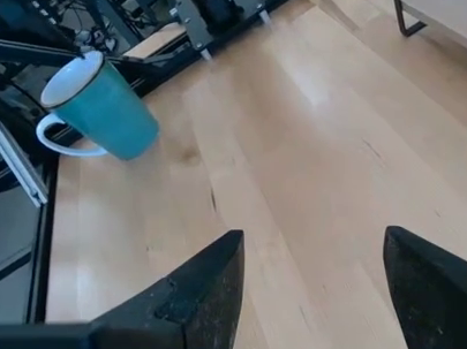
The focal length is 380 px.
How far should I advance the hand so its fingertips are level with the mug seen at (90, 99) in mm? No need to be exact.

348 millimetres

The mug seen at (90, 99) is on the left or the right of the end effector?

left

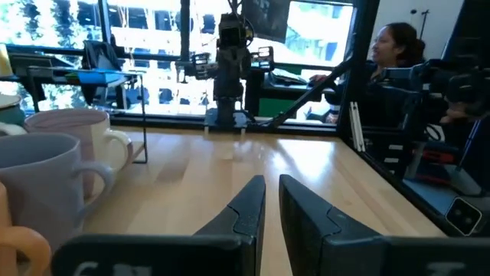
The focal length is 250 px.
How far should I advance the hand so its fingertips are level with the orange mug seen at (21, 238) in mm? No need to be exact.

32 millimetres

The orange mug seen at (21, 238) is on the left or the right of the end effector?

left

